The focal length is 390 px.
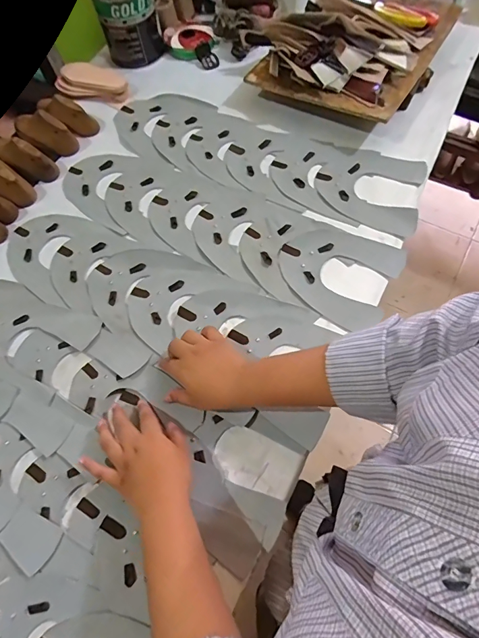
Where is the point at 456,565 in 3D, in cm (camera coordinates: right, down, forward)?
(8.8, 10.0, 15.8)

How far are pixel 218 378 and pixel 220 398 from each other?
2.3cm

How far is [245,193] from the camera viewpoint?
617 mm

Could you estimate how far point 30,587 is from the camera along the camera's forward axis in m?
0.41

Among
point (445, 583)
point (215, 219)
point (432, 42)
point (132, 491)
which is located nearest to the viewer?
point (445, 583)

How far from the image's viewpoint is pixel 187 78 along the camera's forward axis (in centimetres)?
74.9

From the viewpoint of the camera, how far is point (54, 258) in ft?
1.92

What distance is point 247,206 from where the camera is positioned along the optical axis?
604mm

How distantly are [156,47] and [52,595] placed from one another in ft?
2.95

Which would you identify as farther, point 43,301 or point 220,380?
point 43,301

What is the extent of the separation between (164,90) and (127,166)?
20.8 centimetres

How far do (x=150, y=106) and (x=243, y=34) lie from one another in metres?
0.21

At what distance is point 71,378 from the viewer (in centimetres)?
50.7

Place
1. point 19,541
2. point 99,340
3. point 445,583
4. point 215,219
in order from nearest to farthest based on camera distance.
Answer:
point 445,583, point 19,541, point 99,340, point 215,219

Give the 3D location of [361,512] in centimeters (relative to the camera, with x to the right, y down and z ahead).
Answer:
(7.7, 12.3, 24.6)

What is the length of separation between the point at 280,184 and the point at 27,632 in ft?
2.12

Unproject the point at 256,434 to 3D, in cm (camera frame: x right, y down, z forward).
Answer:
(2.1, 13.8, 46.3)

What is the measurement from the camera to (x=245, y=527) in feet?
1.39

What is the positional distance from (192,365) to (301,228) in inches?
10.91

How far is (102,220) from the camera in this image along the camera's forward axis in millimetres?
609

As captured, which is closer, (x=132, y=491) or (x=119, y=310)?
(x=132, y=491)

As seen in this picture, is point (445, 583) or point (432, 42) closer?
point (445, 583)

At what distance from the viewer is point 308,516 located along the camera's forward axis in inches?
14.74
